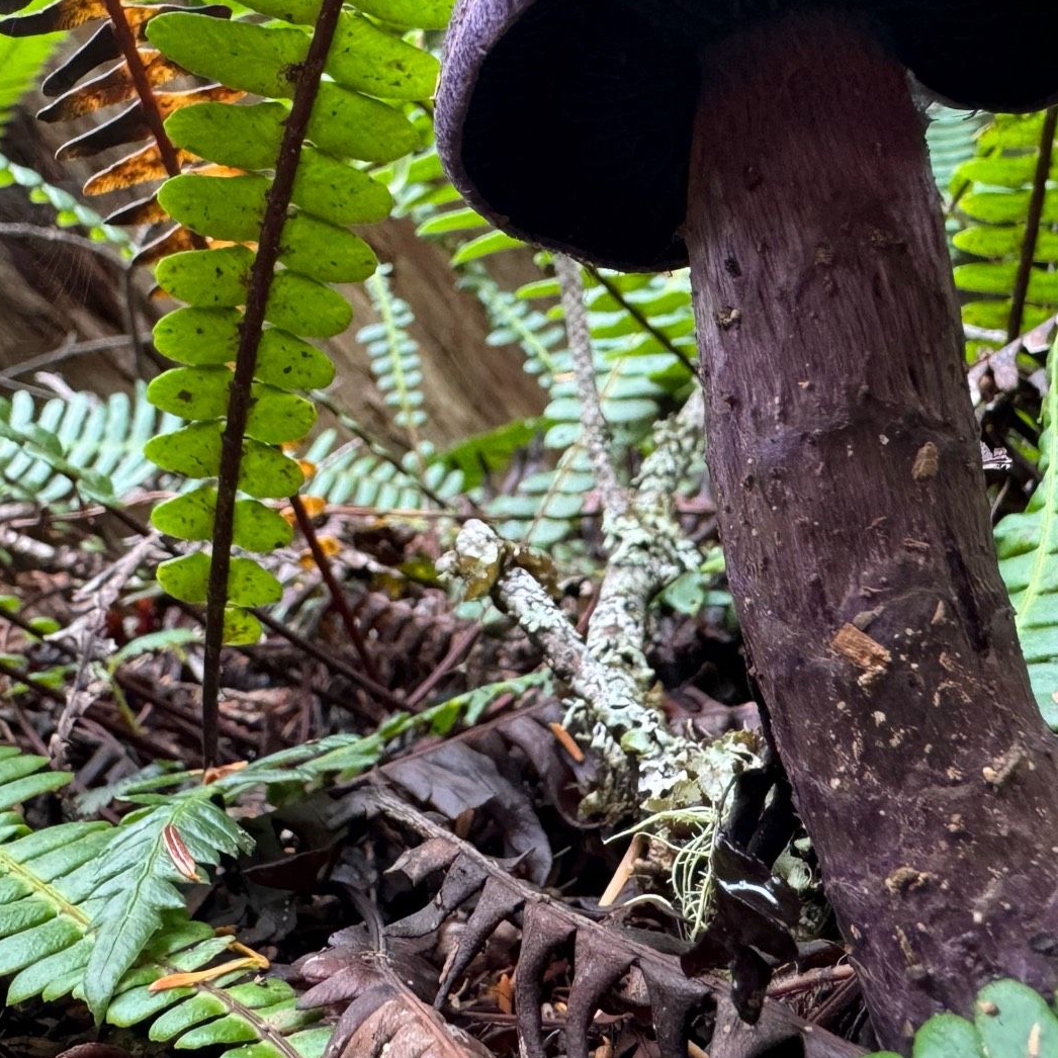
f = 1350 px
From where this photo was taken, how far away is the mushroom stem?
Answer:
Roughly 5.0 inches.
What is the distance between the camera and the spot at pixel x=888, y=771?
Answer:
Roughly 4.7 inches.
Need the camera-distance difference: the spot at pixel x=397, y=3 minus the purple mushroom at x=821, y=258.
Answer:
Roughly 1.1 inches.
